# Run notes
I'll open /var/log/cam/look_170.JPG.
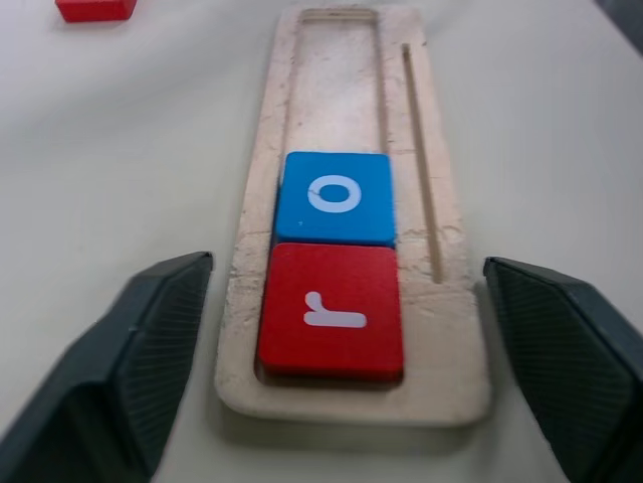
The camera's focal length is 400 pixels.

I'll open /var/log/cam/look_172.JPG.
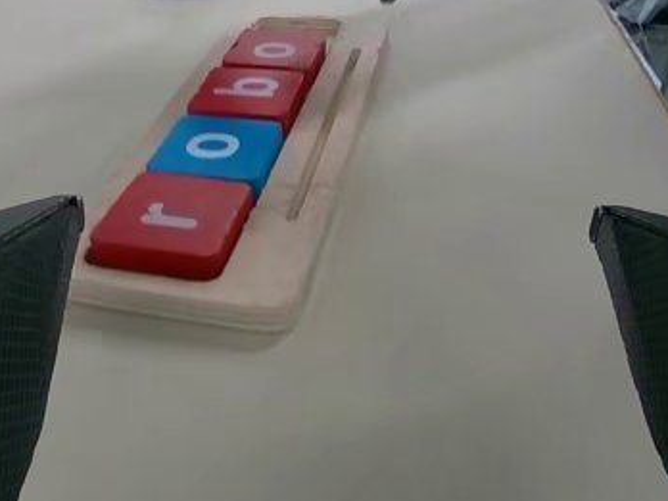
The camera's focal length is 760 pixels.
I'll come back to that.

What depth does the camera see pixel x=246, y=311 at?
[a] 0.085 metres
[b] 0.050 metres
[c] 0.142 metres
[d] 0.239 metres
c
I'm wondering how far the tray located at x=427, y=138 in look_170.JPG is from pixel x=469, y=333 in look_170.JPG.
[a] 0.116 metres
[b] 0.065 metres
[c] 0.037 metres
b
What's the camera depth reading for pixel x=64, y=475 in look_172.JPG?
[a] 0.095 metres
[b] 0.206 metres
a
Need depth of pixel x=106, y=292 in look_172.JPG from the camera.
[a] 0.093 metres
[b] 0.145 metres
b
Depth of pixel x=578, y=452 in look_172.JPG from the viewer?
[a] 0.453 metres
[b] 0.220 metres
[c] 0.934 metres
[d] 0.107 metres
d
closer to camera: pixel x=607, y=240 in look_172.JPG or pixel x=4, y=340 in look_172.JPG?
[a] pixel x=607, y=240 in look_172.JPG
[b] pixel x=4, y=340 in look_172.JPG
b
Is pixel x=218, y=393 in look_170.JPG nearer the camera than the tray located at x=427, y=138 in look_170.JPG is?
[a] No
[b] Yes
b
